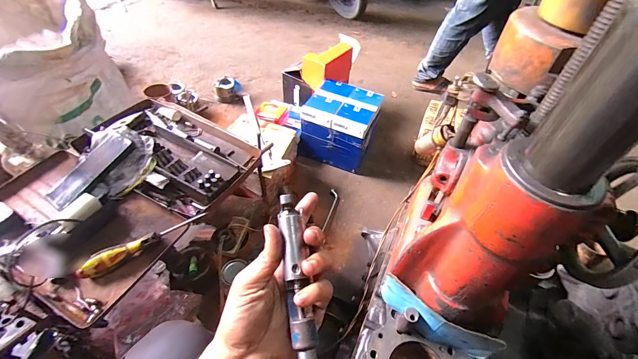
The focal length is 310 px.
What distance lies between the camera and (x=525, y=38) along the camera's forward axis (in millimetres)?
341

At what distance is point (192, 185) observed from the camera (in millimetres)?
598

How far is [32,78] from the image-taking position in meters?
0.709

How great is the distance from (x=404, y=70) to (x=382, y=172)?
2.474 ft

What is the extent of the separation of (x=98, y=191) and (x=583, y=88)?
72.1cm

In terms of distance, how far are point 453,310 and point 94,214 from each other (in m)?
0.587

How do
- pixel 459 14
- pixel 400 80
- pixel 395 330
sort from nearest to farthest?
pixel 395 330 < pixel 459 14 < pixel 400 80

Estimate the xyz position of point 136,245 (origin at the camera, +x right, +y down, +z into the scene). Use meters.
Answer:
(-0.295, 0.106, 0.522)

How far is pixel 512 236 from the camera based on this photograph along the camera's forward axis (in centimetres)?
29.3

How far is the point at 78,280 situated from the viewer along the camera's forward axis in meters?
0.512

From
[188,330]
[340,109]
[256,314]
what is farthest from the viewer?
[340,109]

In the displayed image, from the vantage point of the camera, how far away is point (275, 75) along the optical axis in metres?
1.645

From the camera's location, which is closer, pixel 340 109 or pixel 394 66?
pixel 340 109

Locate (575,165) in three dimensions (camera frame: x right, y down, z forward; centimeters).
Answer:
(21.2, -1.1, 24.4)

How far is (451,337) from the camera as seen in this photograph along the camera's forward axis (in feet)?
1.509

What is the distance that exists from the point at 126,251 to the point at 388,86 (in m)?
1.393

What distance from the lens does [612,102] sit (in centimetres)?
20.7

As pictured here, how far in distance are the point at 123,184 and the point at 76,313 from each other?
0.746ft

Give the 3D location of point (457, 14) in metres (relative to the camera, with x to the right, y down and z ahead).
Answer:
(0.590, -0.695, 1.254)

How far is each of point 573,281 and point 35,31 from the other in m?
1.542

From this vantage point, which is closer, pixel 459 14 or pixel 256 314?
pixel 256 314

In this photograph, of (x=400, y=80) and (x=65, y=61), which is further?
(x=400, y=80)

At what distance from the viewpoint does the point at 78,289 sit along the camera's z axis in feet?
1.663
